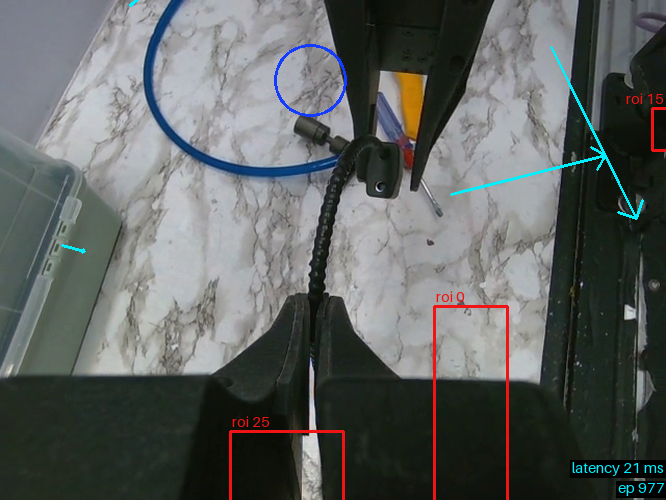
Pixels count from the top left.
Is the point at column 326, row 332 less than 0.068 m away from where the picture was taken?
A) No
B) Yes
A
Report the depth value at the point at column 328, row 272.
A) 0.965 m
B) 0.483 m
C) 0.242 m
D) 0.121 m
B
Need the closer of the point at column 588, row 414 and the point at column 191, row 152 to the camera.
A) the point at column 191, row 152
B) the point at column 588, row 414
B
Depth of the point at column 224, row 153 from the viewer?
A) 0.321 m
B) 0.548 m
B
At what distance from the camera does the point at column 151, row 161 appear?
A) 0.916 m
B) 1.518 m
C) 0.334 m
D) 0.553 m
D
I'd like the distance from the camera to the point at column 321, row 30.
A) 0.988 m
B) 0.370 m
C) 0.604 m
C
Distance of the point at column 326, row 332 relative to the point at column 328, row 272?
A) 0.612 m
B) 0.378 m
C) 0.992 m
B
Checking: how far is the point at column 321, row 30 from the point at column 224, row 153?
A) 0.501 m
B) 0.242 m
B
